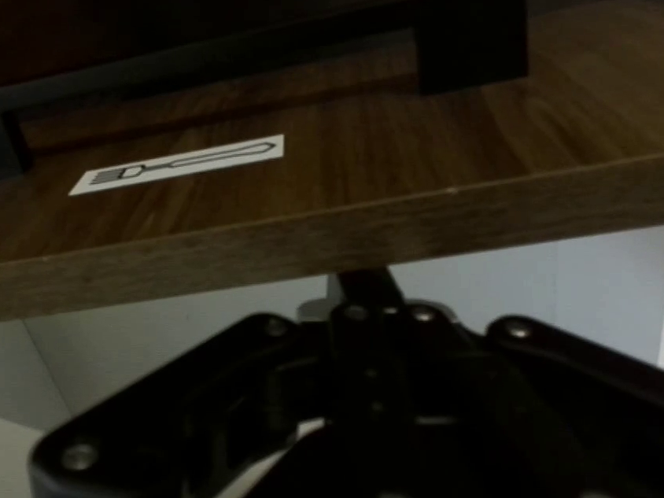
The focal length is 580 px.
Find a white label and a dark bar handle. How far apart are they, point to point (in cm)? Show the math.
White label: pixel (178, 164), depth ≈ 19.3 cm
Dark bar handle: pixel (228, 53), depth ≈ 19.8 cm
Offset in the image plane ≈ 4.2 cm
Depth offset = 19.8 - 19.3 = 0.5 cm
Distance = √(offset in the image plane² + depth offset²) = √(4.2² + 0.5²) = 4.2 cm
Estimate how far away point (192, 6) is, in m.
0.865
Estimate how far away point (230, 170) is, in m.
0.179
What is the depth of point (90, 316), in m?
0.301
